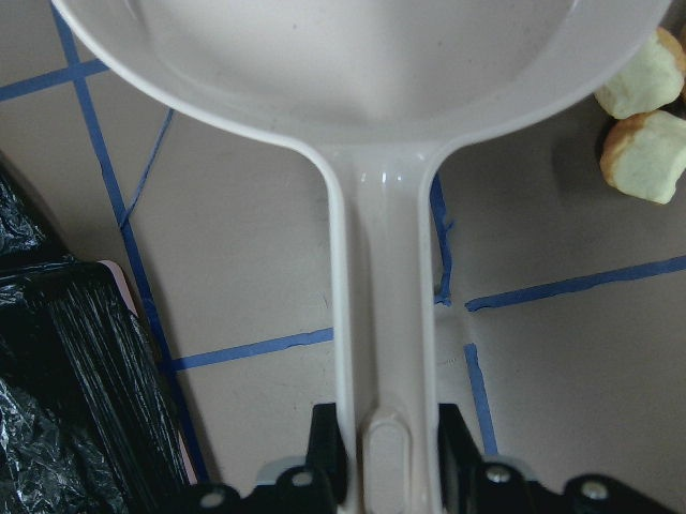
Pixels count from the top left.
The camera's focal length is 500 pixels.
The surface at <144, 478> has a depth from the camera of 343 millimeters.
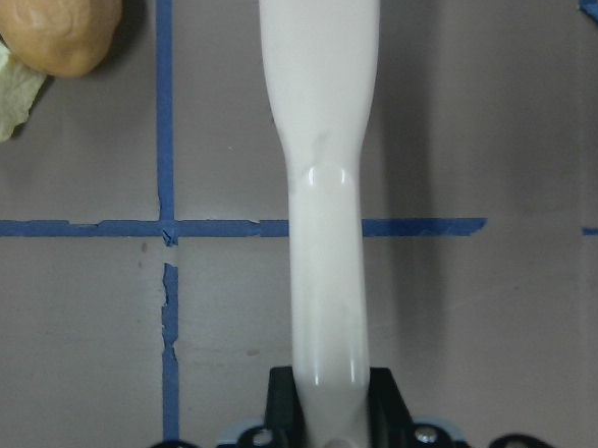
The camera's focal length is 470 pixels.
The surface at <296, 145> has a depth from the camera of 145 millimeters.
